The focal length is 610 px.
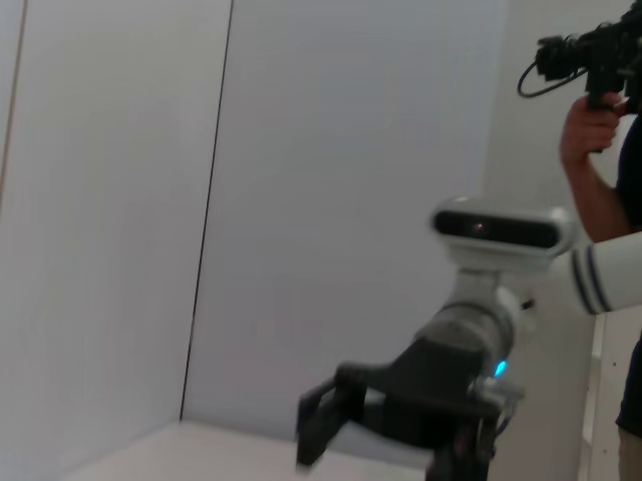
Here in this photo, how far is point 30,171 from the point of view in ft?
1.763

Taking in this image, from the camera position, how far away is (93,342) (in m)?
0.658

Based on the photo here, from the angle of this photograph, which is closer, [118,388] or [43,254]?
[43,254]

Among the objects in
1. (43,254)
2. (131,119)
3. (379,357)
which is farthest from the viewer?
(379,357)

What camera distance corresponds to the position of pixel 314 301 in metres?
0.845

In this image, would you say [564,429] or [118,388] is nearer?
[118,388]

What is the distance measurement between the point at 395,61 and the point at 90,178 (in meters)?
0.440

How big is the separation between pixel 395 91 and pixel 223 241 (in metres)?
0.318

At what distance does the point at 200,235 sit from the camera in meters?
0.870

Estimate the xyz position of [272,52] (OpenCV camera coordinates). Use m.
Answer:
(-0.059, -0.271, 0.867)

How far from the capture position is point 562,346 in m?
1.646

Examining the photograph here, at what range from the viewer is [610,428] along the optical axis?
161.2 centimetres

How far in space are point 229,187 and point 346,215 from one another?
174 millimetres

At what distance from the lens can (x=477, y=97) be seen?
0.820 metres

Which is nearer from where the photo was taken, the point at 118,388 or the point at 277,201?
the point at 118,388

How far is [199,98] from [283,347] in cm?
35.8

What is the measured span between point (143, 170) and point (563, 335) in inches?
51.73

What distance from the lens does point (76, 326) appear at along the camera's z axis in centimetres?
62.8

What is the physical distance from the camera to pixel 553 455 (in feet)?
5.386

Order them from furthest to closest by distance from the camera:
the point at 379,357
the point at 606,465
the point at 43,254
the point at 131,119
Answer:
1. the point at 606,465
2. the point at 379,357
3. the point at 131,119
4. the point at 43,254

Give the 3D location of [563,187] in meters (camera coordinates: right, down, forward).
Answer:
(0.651, -0.147, 1.611)

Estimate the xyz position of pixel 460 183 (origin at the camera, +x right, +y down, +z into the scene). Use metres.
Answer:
(0.196, -0.081, 0.818)

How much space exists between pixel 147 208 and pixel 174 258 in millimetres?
97
